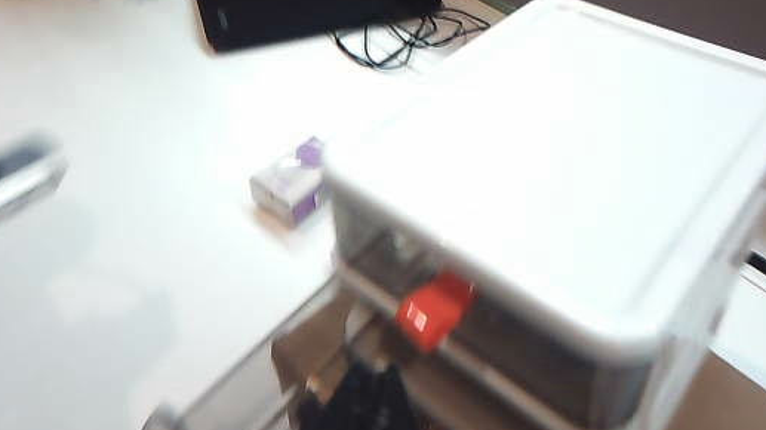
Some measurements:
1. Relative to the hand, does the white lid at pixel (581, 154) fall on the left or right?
Right, no doubt.
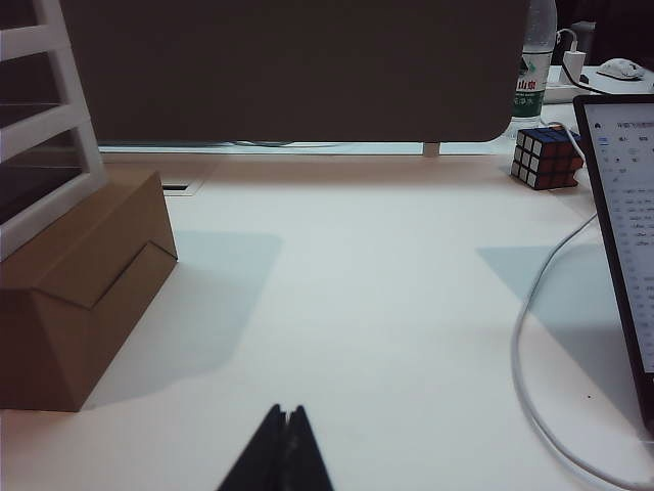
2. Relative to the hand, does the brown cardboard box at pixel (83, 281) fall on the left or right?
Left, no doubt.
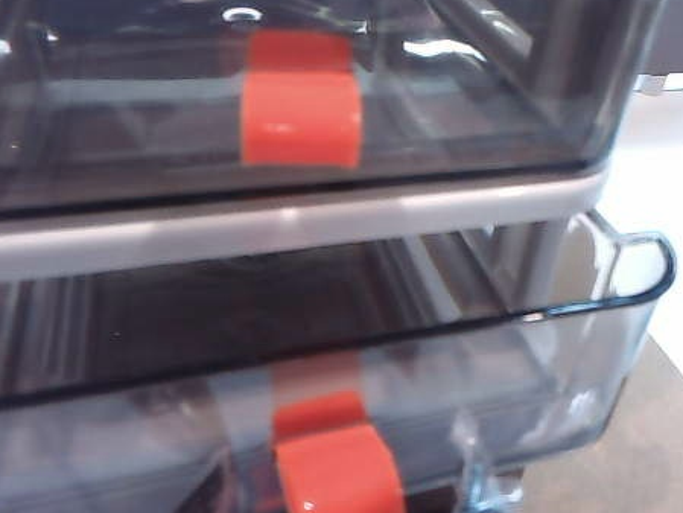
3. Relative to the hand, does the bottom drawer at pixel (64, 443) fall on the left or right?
Left, no doubt.
